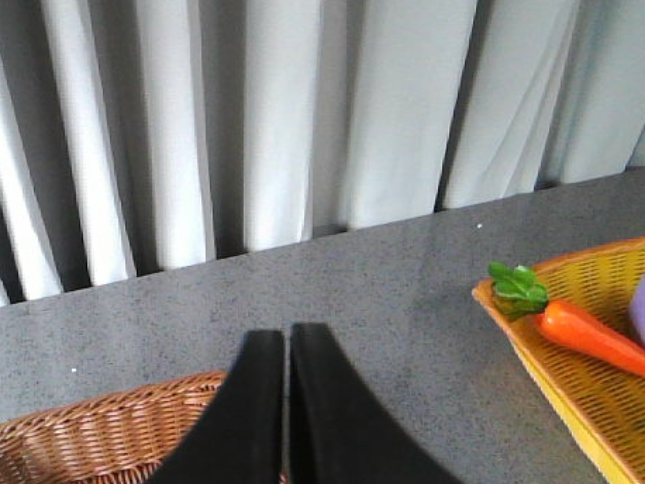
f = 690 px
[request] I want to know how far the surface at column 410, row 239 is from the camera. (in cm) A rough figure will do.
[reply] 87 centimetres
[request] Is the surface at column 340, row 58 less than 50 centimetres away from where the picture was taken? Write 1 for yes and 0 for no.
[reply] 0
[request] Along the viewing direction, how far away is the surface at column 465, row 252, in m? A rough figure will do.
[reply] 0.85 metres
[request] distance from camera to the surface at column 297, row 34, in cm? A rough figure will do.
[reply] 65 centimetres
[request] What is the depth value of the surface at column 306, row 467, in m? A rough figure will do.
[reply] 0.08 metres
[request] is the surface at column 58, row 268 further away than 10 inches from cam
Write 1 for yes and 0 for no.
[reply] 1
